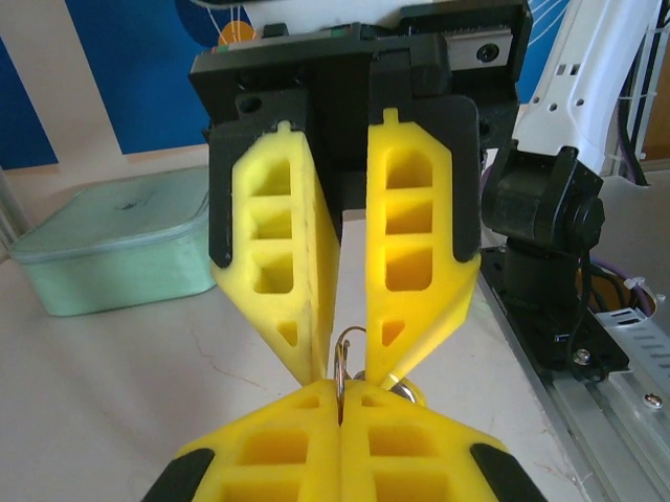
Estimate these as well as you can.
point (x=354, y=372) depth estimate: 0.355 meters
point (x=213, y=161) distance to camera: 0.107 meters
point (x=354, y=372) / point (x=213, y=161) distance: 0.283 meters
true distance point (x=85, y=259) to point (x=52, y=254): 0.034 meters
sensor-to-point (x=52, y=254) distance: 0.447 meters
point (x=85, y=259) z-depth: 0.452 meters
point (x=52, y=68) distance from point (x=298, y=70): 0.677 meters
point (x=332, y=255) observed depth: 0.133 meters
